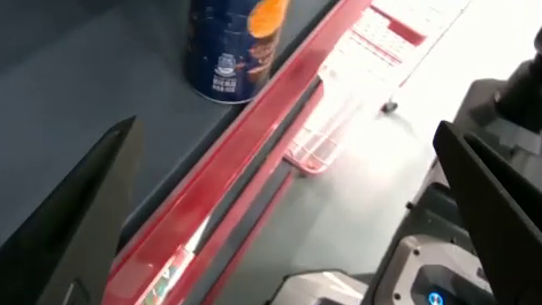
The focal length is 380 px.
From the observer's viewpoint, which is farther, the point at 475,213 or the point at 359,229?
the point at 359,229

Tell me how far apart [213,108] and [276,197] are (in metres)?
1.02

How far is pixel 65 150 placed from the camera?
0.758ft

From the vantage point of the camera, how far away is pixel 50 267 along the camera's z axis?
0.231 ft

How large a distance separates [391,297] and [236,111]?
267 millimetres

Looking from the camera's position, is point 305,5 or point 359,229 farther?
point 359,229

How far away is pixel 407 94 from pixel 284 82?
62.62 inches

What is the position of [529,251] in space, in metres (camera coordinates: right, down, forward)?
(0.057, 0.022, 0.084)

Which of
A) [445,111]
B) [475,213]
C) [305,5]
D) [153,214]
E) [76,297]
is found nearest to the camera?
[76,297]

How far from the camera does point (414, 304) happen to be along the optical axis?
1.309 feet

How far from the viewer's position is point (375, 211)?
4.723 ft

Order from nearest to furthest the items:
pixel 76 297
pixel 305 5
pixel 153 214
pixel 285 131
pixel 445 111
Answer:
pixel 76 297 < pixel 153 214 < pixel 305 5 < pixel 285 131 < pixel 445 111

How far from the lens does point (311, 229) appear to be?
132.3 cm

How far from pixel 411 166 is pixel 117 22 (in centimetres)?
147.5

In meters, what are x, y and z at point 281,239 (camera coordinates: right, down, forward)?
(0.036, 0.293, 1.266)

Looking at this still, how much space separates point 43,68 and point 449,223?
1.521 ft

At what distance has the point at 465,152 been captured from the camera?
0.11 m

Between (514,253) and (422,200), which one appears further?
(422,200)

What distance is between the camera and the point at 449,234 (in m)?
0.47

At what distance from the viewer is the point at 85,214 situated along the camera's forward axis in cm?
8.3

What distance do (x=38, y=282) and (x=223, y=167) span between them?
0.20 meters

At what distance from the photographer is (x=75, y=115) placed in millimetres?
246

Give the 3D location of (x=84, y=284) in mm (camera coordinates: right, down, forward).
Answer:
(-41, 29, 81)
